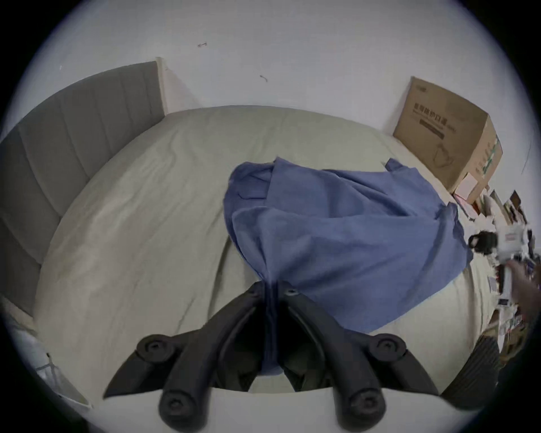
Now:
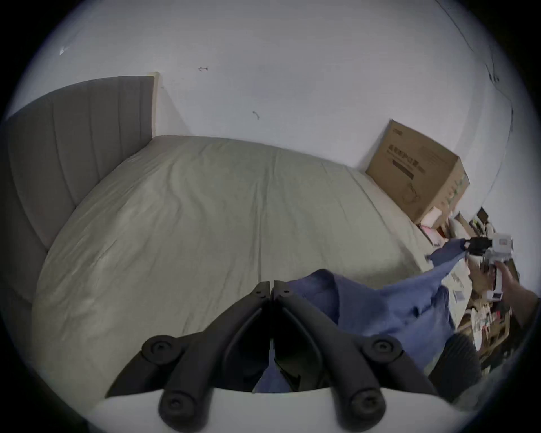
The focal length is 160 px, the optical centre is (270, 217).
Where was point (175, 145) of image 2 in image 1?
[184, 118]
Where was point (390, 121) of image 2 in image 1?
[412, 78]
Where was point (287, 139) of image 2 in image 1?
[302, 101]
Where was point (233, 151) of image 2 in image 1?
[241, 114]
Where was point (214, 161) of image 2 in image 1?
[218, 123]
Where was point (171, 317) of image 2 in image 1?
[138, 260]
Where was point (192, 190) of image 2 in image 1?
[190, 148]
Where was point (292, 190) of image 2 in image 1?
[301, 140]
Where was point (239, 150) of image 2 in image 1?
[248, 113]
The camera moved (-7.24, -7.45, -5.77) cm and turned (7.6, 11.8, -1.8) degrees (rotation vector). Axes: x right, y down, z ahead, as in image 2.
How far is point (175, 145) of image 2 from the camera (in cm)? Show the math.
Match in image 1: (184, 118)
Lens distortion: too large to triangulate
Depth ≈ 61.7 cm
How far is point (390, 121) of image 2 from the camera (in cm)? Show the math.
Match in image 1: (412, 78)
Lens distortion: too large to triangulate
Depth ≈ 82.4 cm
